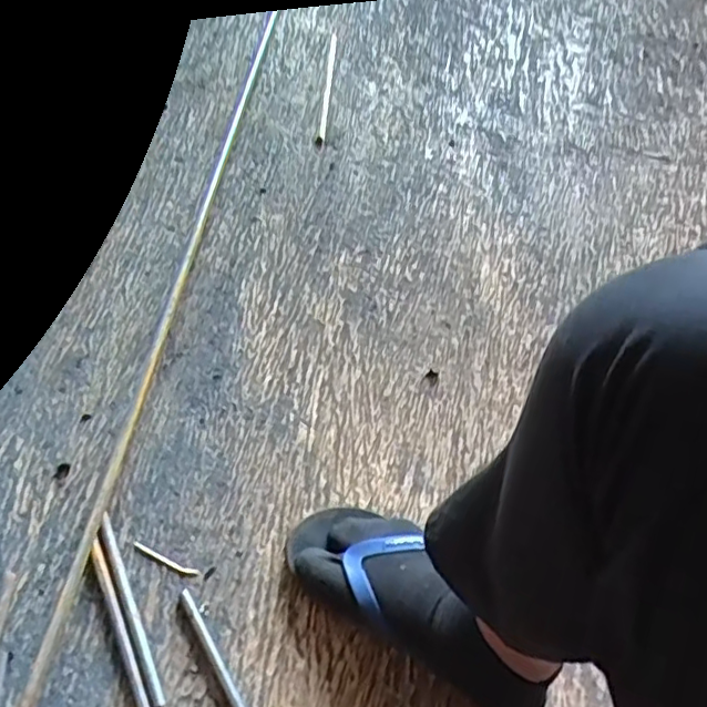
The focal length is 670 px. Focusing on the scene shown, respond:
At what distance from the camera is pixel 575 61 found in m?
1.088

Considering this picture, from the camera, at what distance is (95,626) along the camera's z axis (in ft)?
2.043

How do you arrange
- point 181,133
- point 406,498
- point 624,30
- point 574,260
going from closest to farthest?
point 406,498
point 574,260
point 181,133
point 624,30

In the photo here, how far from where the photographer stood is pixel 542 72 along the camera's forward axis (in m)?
1.071

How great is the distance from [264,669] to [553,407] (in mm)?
444

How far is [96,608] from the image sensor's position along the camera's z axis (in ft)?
2.066

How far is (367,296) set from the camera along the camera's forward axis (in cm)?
81.3

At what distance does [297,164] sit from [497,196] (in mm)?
276

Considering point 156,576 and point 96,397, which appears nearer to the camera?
point 156,576

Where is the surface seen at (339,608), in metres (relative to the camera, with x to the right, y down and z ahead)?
(-0.013, 0.233, 0.612)

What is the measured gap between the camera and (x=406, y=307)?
0.807 metres

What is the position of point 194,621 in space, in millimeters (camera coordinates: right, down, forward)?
(-148, 249, 624)

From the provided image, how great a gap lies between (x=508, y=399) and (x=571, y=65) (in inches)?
24.92

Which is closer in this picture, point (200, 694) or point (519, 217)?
point (200, 694)

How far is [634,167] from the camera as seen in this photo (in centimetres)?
95.1

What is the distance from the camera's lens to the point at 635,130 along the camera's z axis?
3.234 feet

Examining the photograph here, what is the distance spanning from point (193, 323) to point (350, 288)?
0.628 ft

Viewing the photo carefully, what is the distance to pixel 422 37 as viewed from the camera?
1.087 metres

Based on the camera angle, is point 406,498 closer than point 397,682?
No

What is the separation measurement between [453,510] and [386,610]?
180mm

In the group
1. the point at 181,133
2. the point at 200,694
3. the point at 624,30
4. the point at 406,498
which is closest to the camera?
the point at 200,694

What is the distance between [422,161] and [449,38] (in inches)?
11.56

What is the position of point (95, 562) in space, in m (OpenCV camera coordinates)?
(-0.250, 0.203, 0.652)
